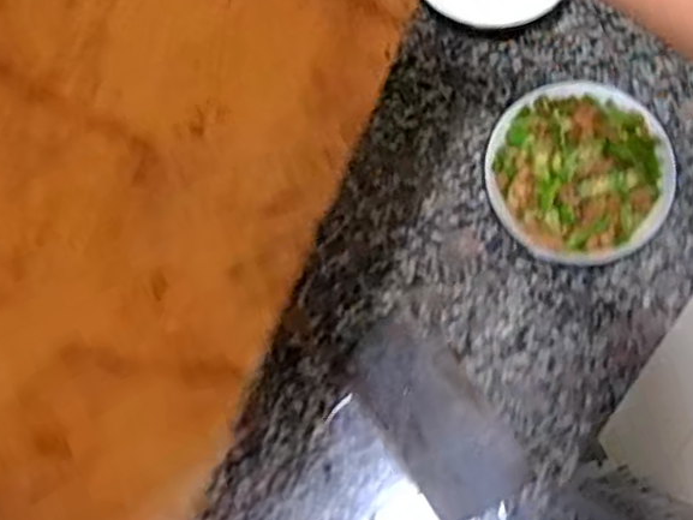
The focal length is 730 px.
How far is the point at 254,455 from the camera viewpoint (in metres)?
0.66

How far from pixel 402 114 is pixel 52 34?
0.41 m

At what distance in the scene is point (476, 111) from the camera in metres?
0.69

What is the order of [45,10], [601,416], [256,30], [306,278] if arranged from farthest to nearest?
1. [306,278]
2. [601,416]
3. [256,30]
4. [45,10]

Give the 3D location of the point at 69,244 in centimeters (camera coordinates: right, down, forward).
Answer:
(-12.2, -1.0, 36.8)

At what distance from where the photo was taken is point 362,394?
65.2 cm

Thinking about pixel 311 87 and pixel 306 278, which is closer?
pixel 311 87

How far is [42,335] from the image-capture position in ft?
1.22

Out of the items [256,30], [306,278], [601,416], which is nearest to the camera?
[256,30]

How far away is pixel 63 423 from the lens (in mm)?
390

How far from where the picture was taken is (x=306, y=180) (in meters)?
0.44

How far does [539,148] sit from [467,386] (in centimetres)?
21.5

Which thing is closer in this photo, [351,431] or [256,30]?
[256,30]

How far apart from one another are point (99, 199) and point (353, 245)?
0.34 meters

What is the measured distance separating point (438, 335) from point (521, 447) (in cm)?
11.6

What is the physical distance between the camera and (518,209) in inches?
25.13

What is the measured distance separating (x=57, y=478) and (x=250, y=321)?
112 mm

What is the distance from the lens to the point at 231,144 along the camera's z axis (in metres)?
0.41

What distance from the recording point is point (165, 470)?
43.1cm

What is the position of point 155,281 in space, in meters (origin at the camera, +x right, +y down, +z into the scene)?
(-0.092, 0.008, 0.398)

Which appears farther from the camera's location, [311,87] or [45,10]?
[311,87]

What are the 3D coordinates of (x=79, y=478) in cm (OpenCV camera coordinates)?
(-12.2, 10.1, 40.2)

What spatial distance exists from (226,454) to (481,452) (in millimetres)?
208
